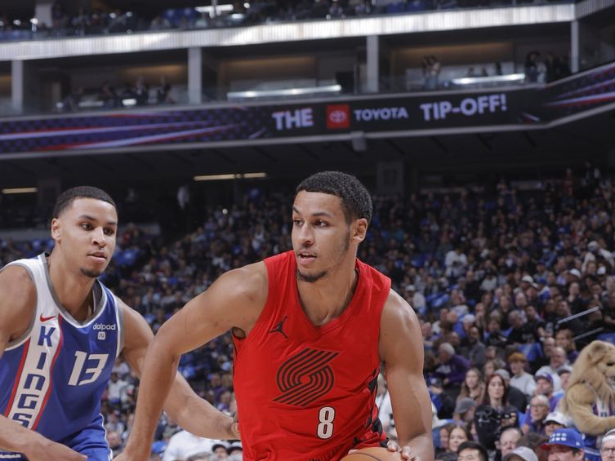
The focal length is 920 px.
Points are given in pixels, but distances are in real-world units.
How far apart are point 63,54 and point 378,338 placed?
27856 mm

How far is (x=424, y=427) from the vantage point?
4.06m

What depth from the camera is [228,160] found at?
2940cm

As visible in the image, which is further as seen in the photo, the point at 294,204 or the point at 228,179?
the point at 228,179

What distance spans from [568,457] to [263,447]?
12.4 feet

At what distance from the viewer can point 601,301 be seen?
13.7 meters

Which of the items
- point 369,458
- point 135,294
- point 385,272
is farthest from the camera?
point 135,294

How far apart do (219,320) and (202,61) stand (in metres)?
26.6

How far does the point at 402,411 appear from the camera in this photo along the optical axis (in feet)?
13.3

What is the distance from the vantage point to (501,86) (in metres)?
24.3

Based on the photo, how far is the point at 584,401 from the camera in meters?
8.37

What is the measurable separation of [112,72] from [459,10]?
12.5 metres

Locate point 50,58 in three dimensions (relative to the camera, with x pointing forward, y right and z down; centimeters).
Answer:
(3074, -855, -573)

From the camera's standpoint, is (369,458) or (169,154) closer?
(369,458)

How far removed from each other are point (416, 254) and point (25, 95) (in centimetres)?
1618

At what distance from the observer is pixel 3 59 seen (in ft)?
101

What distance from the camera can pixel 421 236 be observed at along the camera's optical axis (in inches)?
891

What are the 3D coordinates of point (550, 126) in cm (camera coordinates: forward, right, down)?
(2388, 626, -268)

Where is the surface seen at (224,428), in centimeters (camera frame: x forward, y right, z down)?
(476, -43, 102)

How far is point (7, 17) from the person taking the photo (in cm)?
3400

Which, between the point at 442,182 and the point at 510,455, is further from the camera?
the point at 442,182

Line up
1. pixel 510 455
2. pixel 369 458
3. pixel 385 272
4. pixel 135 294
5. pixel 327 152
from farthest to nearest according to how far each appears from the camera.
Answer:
pixel 327 152, pixel 135 294, pixel 385 272, pixel 510 455, pixel 369 458

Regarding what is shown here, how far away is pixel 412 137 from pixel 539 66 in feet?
13.1
